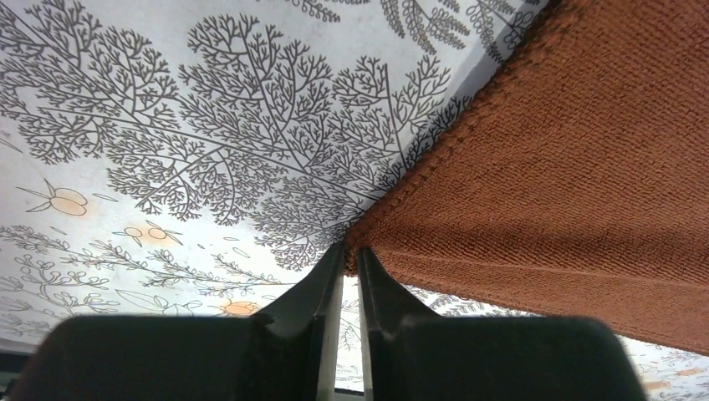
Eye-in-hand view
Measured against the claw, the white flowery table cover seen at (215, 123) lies left.
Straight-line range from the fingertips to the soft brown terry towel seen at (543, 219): 0.075 meters.
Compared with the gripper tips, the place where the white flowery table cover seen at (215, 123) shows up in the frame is higher.
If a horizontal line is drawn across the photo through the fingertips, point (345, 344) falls below it.
